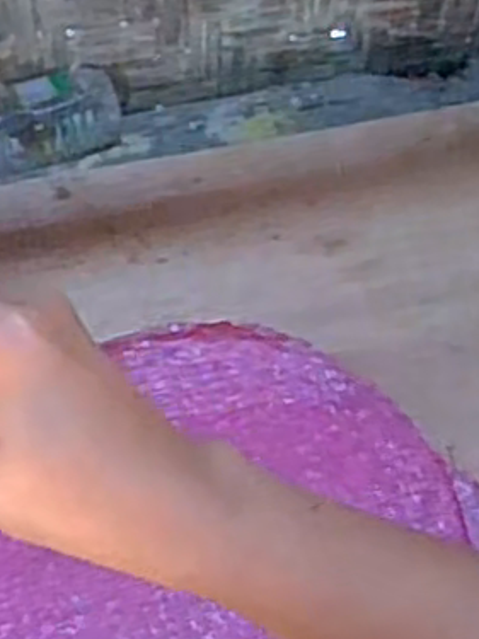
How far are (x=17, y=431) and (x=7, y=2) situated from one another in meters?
0.752

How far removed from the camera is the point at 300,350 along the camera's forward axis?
78.8cm

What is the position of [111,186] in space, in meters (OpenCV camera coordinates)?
(-0.107, -0.112, 0.910)

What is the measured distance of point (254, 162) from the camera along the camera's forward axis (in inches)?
37.87

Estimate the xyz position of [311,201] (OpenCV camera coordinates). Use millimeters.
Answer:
(61, -100, 907)

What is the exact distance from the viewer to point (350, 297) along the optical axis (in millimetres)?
827

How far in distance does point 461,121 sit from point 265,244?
10.21 inches

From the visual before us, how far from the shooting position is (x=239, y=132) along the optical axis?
3.588 ft

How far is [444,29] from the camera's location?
114.1 cm

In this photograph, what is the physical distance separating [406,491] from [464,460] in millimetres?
54

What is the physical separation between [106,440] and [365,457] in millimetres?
422

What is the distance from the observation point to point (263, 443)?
0.733m

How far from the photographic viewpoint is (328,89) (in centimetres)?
113.1

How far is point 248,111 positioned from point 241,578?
82.3cm

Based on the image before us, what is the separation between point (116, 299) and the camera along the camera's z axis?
2.718ft

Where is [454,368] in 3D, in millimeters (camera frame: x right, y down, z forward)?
(160, 37, 785)

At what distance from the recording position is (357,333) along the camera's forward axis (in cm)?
80.8
